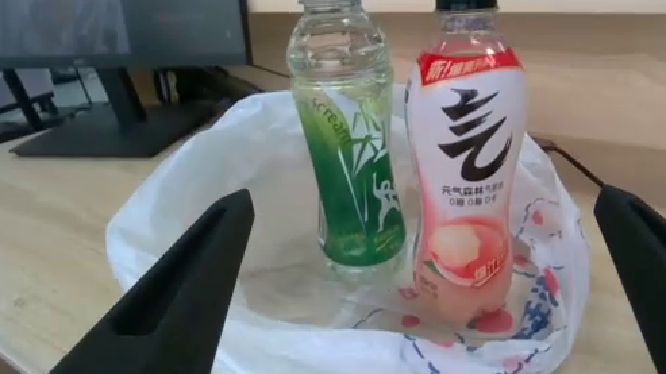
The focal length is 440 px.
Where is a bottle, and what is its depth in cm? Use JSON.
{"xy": [465, 89], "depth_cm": 21.4}
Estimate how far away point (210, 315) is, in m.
0.09
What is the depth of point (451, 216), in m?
0.26
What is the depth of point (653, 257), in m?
0.09
